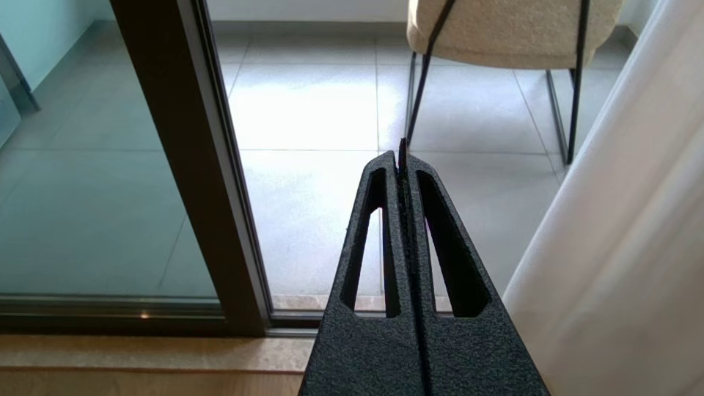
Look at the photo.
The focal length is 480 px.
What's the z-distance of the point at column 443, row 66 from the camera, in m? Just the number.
2.090
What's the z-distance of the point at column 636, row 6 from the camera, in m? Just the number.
2.130
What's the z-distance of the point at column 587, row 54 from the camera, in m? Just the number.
1.375
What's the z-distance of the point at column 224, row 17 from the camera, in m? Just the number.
2.220
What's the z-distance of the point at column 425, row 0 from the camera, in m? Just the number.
1.339
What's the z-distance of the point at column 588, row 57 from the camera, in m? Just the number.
1.380
